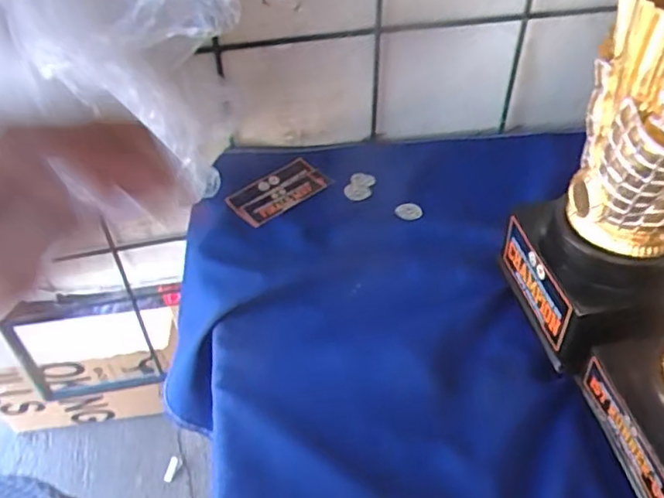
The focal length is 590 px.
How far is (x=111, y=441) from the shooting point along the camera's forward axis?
1536 mm

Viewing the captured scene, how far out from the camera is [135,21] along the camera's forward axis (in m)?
0.590

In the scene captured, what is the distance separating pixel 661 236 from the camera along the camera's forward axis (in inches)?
21.10

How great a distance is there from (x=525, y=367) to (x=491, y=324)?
6.0 cm

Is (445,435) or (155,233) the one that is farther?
(155,233)

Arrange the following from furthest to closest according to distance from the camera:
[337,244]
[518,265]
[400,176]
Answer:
[400,176] → [337,244] → [518,265]

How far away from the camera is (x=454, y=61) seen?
827 mm

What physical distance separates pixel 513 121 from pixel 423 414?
20.93 inches

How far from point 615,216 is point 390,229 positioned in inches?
11.55

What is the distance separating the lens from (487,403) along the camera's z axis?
0.574 metres

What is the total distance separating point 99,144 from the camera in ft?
0.709

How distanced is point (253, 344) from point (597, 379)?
342mm

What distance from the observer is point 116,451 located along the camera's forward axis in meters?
1.516

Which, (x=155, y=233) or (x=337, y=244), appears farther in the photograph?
(x=155, y=233)

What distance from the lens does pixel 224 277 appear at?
0.706 m

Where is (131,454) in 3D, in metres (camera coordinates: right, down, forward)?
(-0.511, 0.525, 1.512)

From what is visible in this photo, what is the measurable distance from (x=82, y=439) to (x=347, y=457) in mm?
1230

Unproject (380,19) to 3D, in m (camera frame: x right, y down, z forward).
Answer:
(0.064, -0.301, 0.778)

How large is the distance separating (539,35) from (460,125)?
6.47 inches

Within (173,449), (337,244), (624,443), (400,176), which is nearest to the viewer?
(624,443)

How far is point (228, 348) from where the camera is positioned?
63.6cm

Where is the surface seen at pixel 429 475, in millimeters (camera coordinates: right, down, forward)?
(87, 203, 529)

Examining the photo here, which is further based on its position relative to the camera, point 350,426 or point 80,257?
point 80,257
